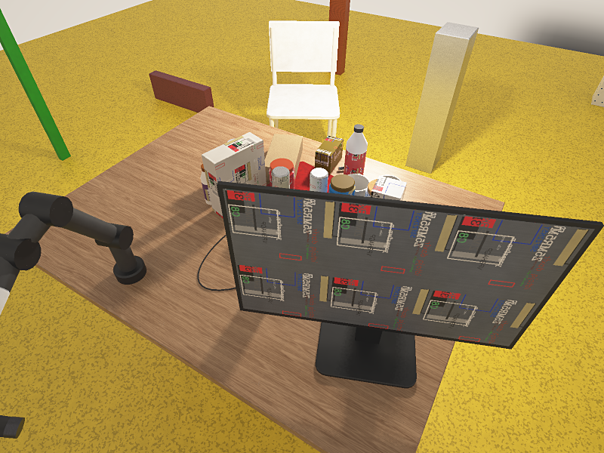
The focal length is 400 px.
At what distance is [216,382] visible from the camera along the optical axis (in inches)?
34.05

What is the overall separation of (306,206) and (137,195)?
2.814 ft

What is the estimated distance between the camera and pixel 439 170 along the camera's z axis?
273.2cm

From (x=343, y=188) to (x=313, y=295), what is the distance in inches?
15.53

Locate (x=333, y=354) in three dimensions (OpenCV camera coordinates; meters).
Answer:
(0.070, 0.286, 0.888)

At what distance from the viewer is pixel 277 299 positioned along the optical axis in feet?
2.726

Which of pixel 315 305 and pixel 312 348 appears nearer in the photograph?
pixel 315 305

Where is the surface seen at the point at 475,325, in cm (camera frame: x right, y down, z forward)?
(34.2, 19.6, 78.4)

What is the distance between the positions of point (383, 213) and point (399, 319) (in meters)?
0.293

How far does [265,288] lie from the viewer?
0.812m

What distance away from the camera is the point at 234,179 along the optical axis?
3.773 ft

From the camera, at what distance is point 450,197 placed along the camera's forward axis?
129.5 cm

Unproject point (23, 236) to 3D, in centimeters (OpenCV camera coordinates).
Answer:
(-49.8, 1.8, 70.9)

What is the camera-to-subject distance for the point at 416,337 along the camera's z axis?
0.931 metres

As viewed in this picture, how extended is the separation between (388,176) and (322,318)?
0.573 meters

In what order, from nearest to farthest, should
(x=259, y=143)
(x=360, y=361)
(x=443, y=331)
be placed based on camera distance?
(x=443, y=331) → (x=360, y=361) → (x=259, y=143)

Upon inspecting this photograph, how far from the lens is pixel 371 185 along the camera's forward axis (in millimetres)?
1136

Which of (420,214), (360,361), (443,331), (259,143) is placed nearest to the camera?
(420,214)

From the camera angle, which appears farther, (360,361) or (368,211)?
(360,361)

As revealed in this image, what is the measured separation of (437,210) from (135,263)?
30.60 inches

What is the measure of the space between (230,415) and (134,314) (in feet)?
2.645

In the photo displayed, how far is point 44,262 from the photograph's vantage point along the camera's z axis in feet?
3.573
